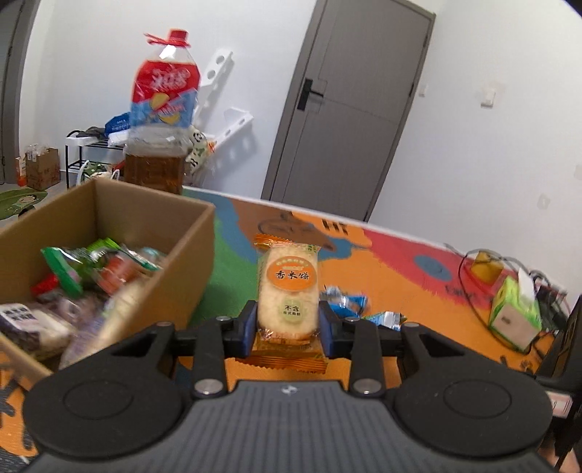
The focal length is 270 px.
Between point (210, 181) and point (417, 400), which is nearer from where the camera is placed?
point (417, 400)

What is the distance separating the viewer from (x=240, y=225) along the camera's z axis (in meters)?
0.433

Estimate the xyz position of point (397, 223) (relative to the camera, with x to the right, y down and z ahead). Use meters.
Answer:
(0.716, -0.126, 1.672)

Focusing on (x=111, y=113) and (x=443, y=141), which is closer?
(x=443, y=141)

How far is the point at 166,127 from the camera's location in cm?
35.1

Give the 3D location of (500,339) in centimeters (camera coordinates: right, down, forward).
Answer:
(35.5, 16.1, 32.7)

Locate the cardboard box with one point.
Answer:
(175, 251)

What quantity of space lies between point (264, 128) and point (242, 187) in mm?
462

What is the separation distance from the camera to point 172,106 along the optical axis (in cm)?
33.7

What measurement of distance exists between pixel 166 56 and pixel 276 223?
338mm

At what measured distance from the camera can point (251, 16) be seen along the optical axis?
1.306m

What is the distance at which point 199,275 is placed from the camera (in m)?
0.224

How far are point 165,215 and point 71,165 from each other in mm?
2169

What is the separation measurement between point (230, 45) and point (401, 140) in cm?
138.1

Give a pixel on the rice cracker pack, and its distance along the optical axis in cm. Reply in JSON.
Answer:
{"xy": [287, 291], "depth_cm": 14.8}

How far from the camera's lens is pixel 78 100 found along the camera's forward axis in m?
1.435

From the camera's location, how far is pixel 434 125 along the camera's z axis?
53.54 inches

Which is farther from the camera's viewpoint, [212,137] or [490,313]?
[212,137]

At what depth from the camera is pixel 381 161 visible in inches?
74.08
